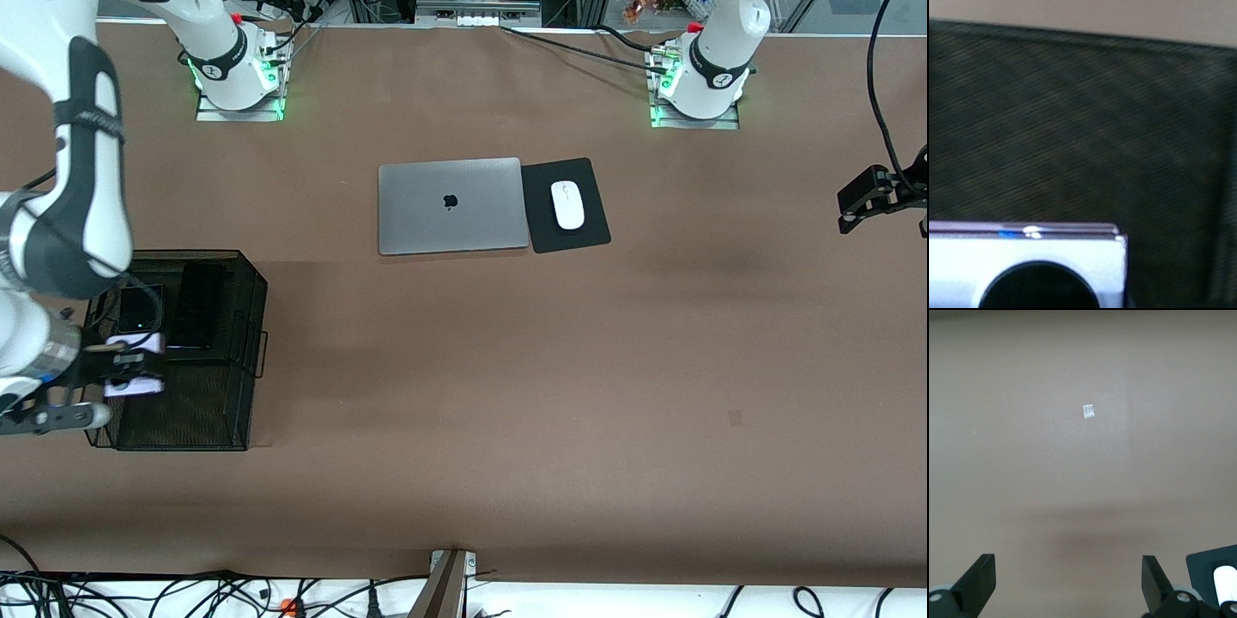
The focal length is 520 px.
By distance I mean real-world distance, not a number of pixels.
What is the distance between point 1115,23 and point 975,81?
0.112 metres

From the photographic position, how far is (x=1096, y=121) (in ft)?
1.291

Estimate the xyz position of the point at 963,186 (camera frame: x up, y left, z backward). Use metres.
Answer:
(-0.025, 0.092, -0.397)

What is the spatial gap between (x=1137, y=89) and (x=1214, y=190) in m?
0.098

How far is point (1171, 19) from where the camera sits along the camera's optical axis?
0.385 meters

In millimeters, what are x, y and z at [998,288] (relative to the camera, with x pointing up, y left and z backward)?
(-34, 22, -135)

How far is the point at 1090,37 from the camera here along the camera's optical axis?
1.240ft

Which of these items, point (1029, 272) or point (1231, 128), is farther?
point (1231, 128)

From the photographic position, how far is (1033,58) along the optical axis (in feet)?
1.240

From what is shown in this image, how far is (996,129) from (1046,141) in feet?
0.127

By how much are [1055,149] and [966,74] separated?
8.8 cm

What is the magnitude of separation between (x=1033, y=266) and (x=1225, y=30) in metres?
0.305

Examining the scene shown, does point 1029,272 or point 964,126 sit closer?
point 1029,272

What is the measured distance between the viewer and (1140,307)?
0.443ft

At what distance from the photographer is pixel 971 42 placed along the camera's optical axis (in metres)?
0.371

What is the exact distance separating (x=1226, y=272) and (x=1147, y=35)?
0.615ft

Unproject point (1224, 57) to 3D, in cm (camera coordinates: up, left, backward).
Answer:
(7.2, -10.3, -39.0)

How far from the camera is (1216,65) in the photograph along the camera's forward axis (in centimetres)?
39.1

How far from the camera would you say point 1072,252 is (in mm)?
137

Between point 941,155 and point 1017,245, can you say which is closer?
point 1017,245

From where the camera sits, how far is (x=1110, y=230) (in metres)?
0.143
